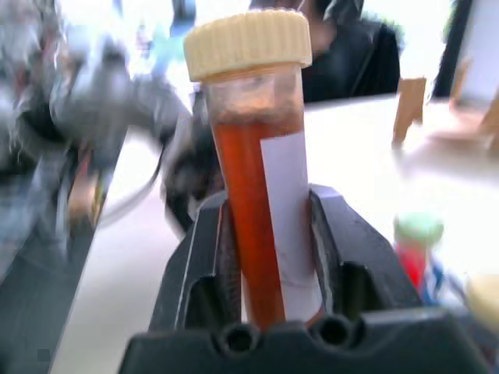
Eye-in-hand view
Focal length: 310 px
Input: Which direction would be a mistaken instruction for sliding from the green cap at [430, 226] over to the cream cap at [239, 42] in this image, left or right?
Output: Right.
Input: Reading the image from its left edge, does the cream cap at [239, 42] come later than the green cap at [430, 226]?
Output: No.
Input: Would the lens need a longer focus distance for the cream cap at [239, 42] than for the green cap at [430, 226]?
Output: No.
